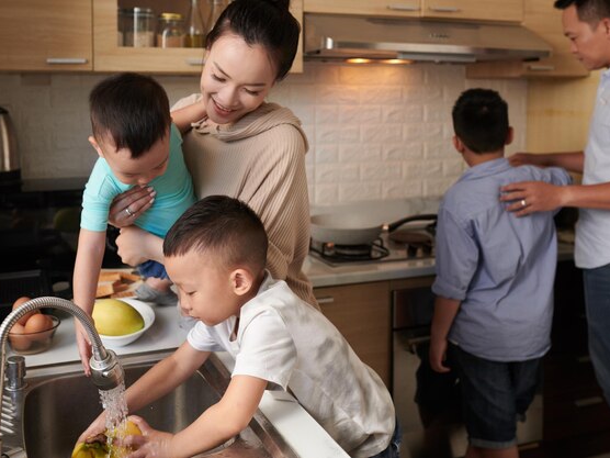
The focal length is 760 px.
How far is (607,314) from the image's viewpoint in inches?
97.3

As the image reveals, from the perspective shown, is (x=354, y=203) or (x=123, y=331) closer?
(x=123, y=331)

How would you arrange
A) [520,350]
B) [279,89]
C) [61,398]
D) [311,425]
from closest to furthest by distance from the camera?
[311,425] < [61,398] < [520,350] < [279,89]

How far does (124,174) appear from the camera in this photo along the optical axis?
1380 millimetres

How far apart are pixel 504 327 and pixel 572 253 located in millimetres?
623

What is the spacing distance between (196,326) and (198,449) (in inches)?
11.9

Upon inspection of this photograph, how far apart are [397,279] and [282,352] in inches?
59.2

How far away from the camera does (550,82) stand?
11.5ft

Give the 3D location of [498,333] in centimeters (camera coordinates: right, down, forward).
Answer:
(63, 34, 246)

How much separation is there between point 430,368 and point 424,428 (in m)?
0.23

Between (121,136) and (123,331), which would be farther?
(123,331)

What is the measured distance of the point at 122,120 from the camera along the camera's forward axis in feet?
4.25

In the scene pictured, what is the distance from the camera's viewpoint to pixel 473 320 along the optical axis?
98.0 inches

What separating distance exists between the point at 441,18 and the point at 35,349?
80.4 inches

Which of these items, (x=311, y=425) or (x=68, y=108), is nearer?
(x=311, y=425)

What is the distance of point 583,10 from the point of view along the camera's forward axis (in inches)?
98.3

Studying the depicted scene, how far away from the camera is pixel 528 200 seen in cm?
236

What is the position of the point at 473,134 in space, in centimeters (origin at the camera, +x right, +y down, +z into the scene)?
(54, -30, 245)

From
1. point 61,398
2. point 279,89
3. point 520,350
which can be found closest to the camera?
point 61,398

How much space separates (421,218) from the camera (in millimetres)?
3088

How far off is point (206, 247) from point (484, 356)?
1.53m

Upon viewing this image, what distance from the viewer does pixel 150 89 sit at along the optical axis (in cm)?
134

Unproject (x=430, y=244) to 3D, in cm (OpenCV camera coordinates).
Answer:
(48, 6, 290)
